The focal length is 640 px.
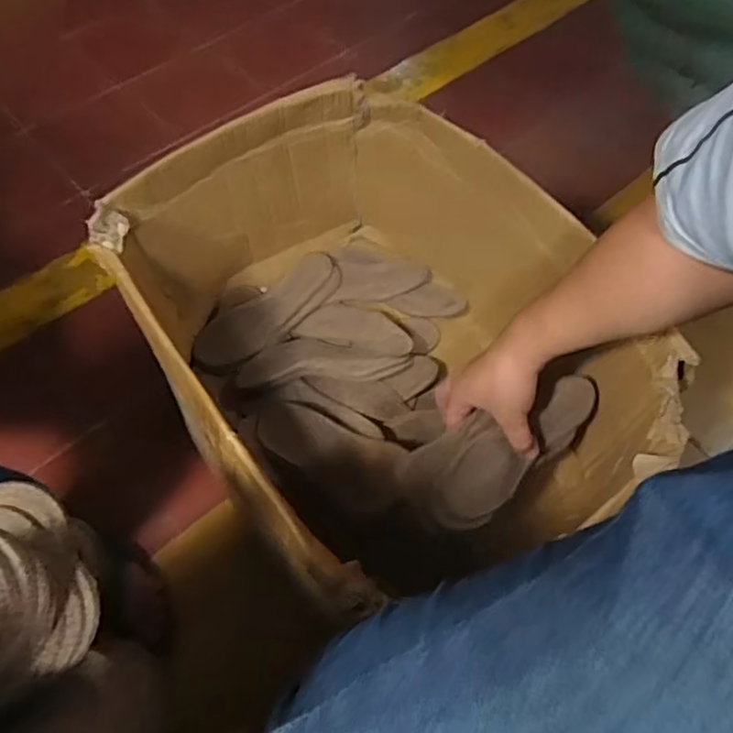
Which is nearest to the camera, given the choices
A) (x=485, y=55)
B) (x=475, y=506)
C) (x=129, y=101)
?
(x=475, y=506)

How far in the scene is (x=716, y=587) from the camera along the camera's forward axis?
282 millimetres

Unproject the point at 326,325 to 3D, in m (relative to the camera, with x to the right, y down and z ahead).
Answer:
(-0.059, -0.060, 0.946)

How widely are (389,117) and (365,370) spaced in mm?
327

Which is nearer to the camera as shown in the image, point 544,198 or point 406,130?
point 544,198

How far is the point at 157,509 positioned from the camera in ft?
2.779

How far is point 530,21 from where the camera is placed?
1.408 m

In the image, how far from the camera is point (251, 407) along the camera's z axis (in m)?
0.845

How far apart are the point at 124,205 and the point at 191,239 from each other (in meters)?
0.137

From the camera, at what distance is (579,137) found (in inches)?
48.68

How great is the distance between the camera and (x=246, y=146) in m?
0.777

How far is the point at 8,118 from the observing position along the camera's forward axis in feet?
3.859

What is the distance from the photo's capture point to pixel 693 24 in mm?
1007

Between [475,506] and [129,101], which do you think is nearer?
[475,506]

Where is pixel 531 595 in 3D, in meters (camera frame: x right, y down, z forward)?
(0.076, 0.105, 0.293)

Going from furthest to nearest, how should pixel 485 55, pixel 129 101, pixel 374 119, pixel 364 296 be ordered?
pixel 485 55
pixel 129 101
pixel 364 296
pixel 374 119

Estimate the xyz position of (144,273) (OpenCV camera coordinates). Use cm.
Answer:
(-26.9, -11.2, 77.5)

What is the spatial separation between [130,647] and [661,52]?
3.927 ft

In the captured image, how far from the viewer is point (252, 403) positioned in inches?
33.30

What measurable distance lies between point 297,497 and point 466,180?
448mm

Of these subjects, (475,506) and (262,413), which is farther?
(262,413)

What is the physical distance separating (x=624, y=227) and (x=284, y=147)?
1.589 feet

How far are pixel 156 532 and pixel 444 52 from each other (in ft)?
3.654
